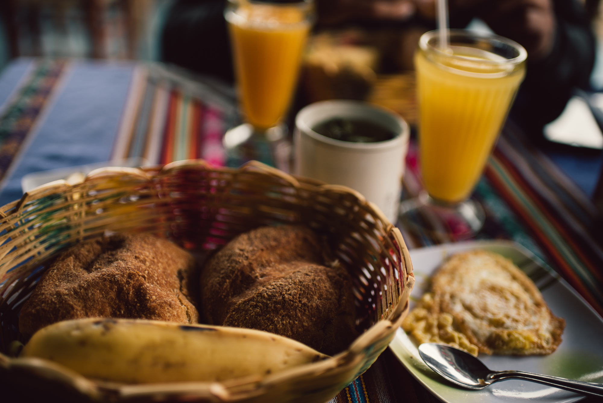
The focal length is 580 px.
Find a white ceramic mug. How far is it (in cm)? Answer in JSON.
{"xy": [354, 156], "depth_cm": 44.6}
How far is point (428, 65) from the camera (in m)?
0.50
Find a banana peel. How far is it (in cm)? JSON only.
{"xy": [164, 352], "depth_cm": 28.6}
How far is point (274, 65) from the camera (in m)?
0.62
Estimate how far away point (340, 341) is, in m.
0.34
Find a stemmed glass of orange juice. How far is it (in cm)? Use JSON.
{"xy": [460, 122], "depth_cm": 50.2}
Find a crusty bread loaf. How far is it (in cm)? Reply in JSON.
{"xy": [114, 283], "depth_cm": 33.6}
